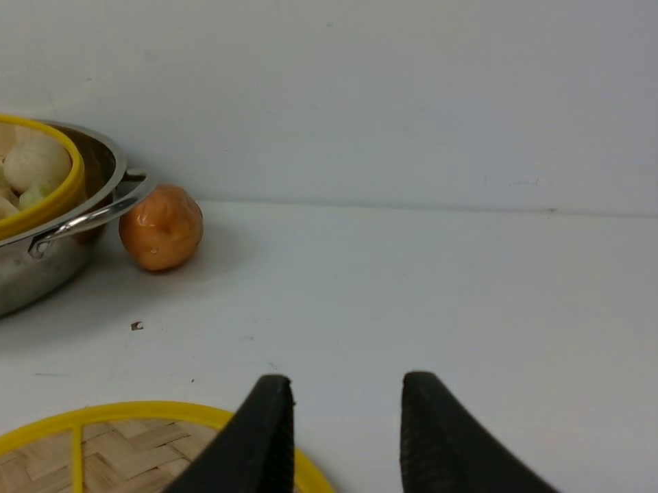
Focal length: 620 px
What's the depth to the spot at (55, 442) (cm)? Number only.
32.4
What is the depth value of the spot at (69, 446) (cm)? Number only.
32.2
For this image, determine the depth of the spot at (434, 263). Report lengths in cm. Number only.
50.7
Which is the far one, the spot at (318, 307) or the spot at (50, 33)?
spot at (50, 33)
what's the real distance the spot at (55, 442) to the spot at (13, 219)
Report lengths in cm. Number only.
17.1
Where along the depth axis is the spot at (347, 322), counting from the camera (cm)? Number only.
43.4
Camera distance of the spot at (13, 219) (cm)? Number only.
42.2
